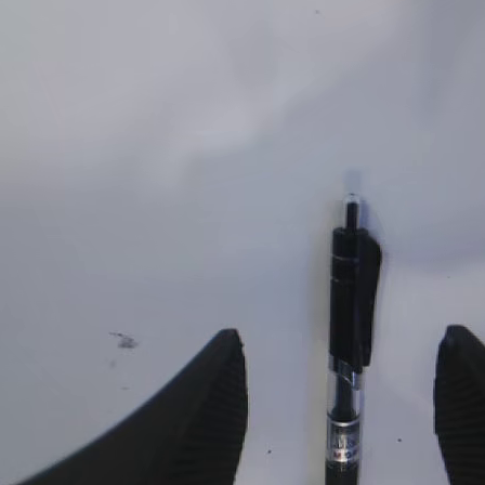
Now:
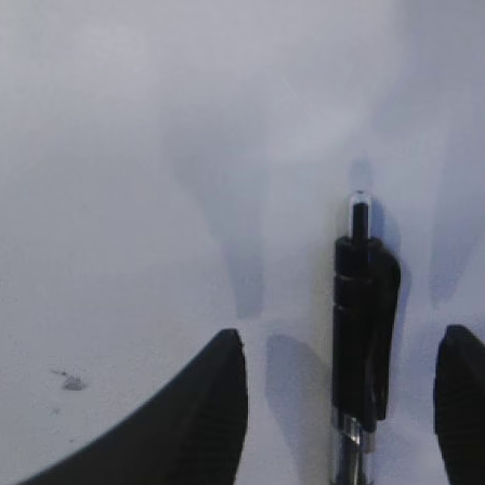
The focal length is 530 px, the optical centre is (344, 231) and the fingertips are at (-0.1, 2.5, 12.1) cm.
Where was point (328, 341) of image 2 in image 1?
[327, 305]
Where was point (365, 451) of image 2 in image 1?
[355, 389]
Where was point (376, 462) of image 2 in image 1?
[363, 396]
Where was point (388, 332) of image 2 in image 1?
[371, 298]
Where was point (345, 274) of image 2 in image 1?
[340, 255]
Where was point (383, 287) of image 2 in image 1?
[368, 264]
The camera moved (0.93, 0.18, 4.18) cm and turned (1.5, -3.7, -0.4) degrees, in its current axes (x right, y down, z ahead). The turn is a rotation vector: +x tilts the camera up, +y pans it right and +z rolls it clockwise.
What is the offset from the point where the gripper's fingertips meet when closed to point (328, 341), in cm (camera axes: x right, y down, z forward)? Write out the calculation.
Same point in image 1: (327, 305)
Lens distortion: small
Corrected for the turn = (327, 305) rotated by (-1.5, 3.7, 0.4) degrees = (361, 319)
Shift in x = 361 − 328 = 33 px
Pixels from centre = 361 − 344 = 17 px
Depth = (focal length × move right − pixels from centre × move ahead) ÷ shift = (530 × 0.93 − 17 × 4.18) ÷ 33 = (492.9 − 71.06) ÷ 33 = 421.84 ÷ 33 = 12.8 cm
Right of the camera = (x − centre x) × depth ÷ focal length = (328 − 344) × 12.8 ÷ 530 = -0.4 cm
Down from the camera = (y − centre y) × depth ÷ focal length = (341 − 231) × 12.8 ÷ 530 = 2.7 cm
From the fingertips = (right, down, depth) − fingertips = (-0.4, 2.7, 12.8) − (-0.1, 2.5, 12.1) = (-0.3, 0.2, 0.7) cm
Would the fingertips close on that exact spot? maybe
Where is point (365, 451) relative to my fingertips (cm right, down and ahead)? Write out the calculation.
Same point in image 1: (355, 389)
Lens distortion: small
Corrected for the turn = (355, 389) rotated by (-1.5, 3.7, 0.4) degrees = (388, 405)
Shift in y = 405 − 451 = -46 px
Pixels from centre = 405 − 231 = 174 px
Depth = (focal length × move down − pixels from centre × move ahead) ÷ shift = (530 × 0.18 − 174 × 4.18) ÷ (-46) = (95.4 − 727.32) ÷ (-46) = -631.92 ÷ (-46) = 13.7 cm
Right of the camera = (x − centre x) × depth ÷ focal length = (365 − 344) × 13.7 ÷ 530 = 0.5 cm
Down from the camera = (y − centre y) × depth ÷ focal length = (451 − 231) × 13.7 ÷ 530 = 5.7 cm
From the fingertips = (right, down, depth) − fingertips = (0.5, 5.7, 13.7) − (-0.1, 2.5, 12.1) = (0.6, 3.2, 1.6) cm
Would the fingertips close on that exact spot? no
